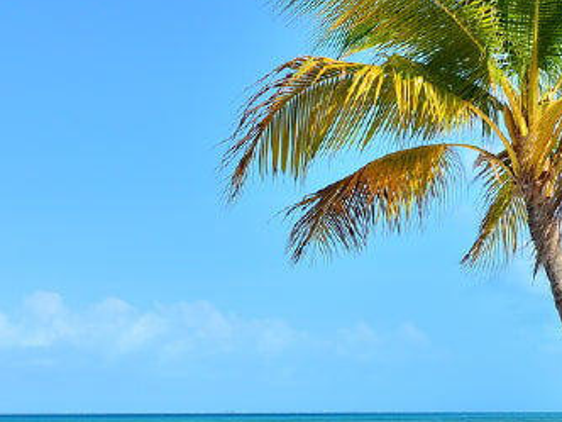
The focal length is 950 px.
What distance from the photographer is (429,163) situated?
804 cm

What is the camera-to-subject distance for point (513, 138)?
7.54m

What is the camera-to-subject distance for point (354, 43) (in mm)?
8159

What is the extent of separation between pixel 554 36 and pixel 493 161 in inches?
43.2

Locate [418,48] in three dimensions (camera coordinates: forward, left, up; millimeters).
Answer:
(7726, -1102, 1285)

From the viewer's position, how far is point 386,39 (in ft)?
25.6

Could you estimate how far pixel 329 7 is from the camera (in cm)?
767

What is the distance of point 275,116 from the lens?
297 inches

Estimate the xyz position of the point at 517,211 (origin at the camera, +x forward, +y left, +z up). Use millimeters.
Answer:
(9682, -2398, -10)

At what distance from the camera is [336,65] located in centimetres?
736

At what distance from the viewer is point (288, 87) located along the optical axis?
24.4 ft

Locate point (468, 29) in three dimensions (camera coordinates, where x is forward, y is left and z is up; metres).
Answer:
(7.43, -1.43, 1.38)

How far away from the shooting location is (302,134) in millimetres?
7748
